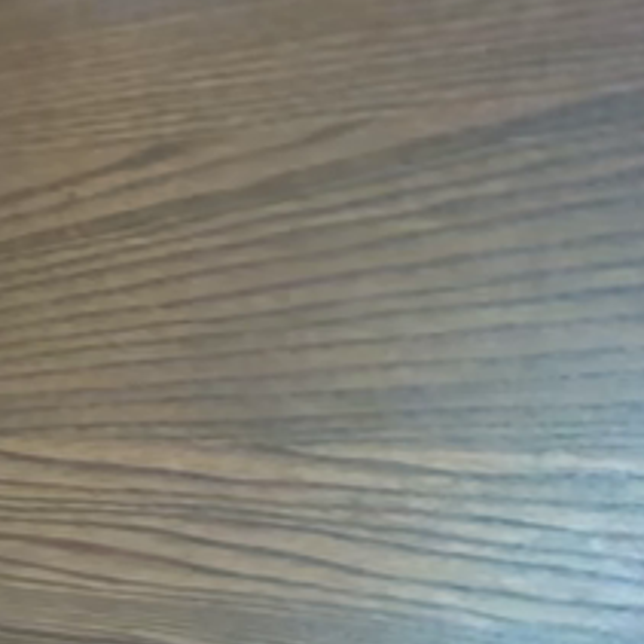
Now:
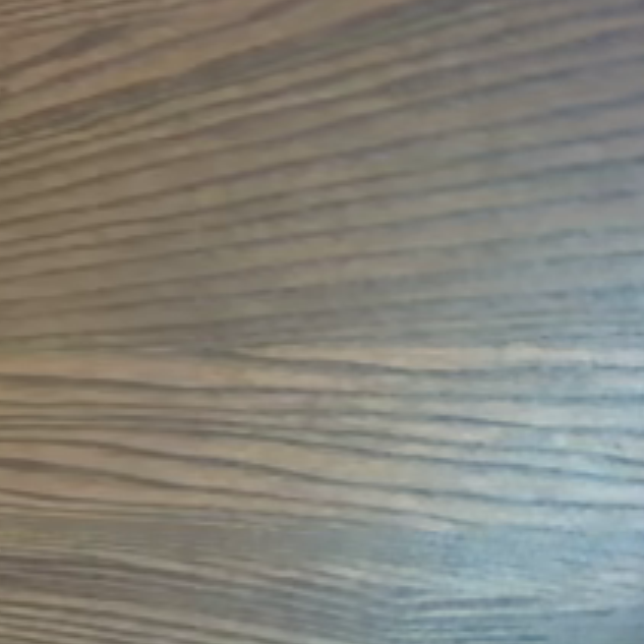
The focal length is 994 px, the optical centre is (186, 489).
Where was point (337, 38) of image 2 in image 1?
[389, 161]
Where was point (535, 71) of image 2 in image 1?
[575, 200]
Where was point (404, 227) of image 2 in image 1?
[449, 338]
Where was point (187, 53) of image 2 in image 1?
[248, 169]
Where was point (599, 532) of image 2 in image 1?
[633, 634]
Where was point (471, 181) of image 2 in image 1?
[514, 298]
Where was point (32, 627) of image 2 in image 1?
out of view
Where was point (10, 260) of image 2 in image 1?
[74, 353]
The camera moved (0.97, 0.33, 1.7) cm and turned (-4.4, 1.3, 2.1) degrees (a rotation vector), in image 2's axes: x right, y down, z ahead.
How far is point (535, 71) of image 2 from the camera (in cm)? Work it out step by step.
Same point in image 1: (575, 200)
Lens distortion: small
Corrected for the turn = (575, 200) rotated by (4.4, -1.3, -2.1) degrees = (547, 104)
Shift in y = 104 - 71 = 33 px
Pixels from centre = 104 - 489 = -385 px
Depth = (focal length × move down - pixels from centre × move ahead) / shift = (994 × 0.33 - (-385) × 1.7) / 33 = (328.02 - (-654.5)) / 33 = 982.52 / 33 = 29.8 cm
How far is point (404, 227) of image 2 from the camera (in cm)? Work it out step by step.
Same point in image 1: (449, 338)
Lens distortion: small
Corrected for the turn = (449, 338) rotated by (4.4, -1.3, -2.1) degrees = (422, 251)
Shift in y = 251 - 227 = 24 px
Pixels from centre = 251 - 489 = -238 px
Depth = (focal length × move down - pixels from centre × move ahead) / shift = (994 × 0.33 - (-238) × 1.7) / 24 = (328.02 - (-404.6)) / 24 = 732.62 / 24 = 30.5 cm
